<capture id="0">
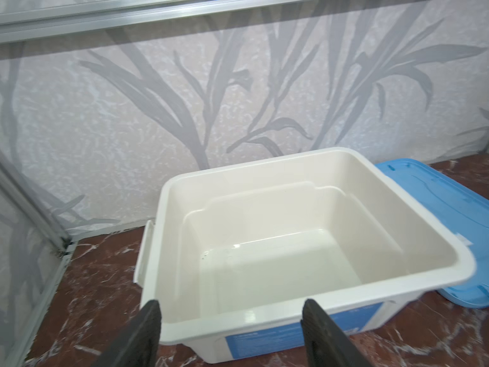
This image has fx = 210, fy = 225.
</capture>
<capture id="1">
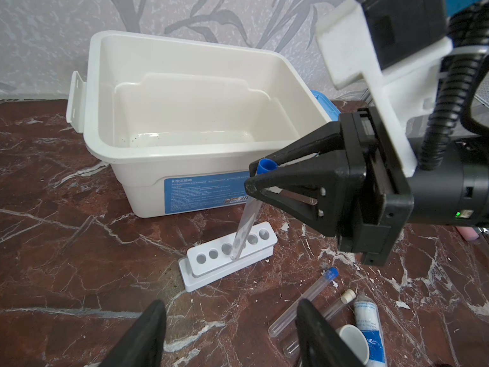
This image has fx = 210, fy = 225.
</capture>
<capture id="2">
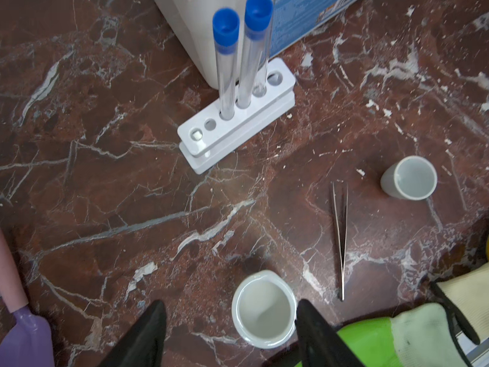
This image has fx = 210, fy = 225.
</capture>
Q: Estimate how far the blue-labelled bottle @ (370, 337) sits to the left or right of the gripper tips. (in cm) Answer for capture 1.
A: Right: 20.7 cm
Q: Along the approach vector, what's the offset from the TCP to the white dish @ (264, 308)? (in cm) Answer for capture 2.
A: 10.7 cm
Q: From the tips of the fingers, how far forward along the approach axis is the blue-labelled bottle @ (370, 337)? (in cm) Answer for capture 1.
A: 12.7 cm
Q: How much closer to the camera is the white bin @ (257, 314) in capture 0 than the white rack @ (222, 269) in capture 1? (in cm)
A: 13.9 cm
